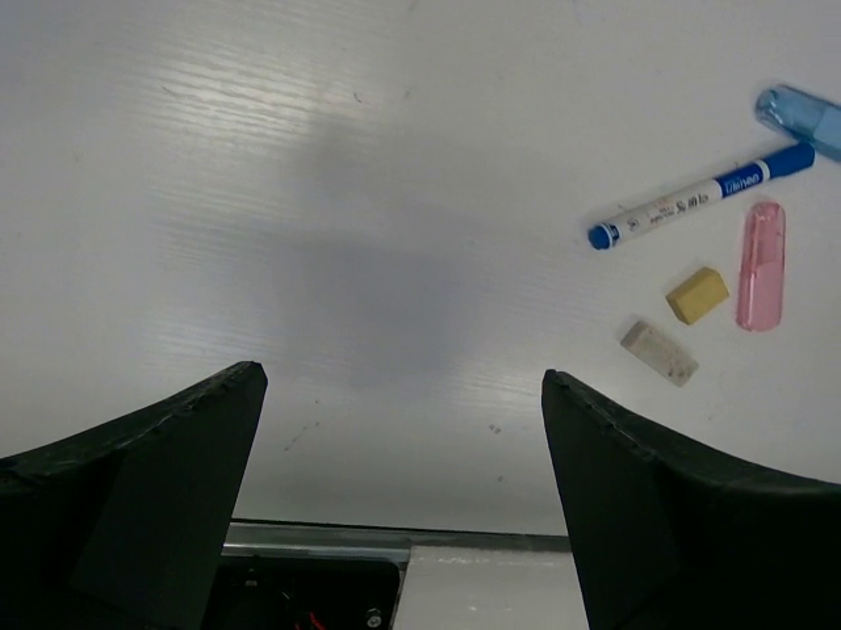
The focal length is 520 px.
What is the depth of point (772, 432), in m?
0.389
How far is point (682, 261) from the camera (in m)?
0.326
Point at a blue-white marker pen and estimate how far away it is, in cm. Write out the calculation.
Location: (795, 158)
Endpoints: (590, 241), (814, 150)
Size in the image = √((814 - 590)² + (241 - 150)²) = 242 px
Actual size ≈ 14.7 cm
Distance = focal length · actual size / size in the image = 520 · 14.7 / 242 = 31.6 cm
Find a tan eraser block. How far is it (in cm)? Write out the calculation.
Location: (702, 292)
Endpoints: (674, 313), (720, 278)
Size in the image = √((720 - 674)² + (313 - 278)²) = 58 px
Actual size ≈ 3.5 cm
Distance = focal length · actual size / size in the image = 520 · 3.5 / 58 = 31.4 cm
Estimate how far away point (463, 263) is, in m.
0.300
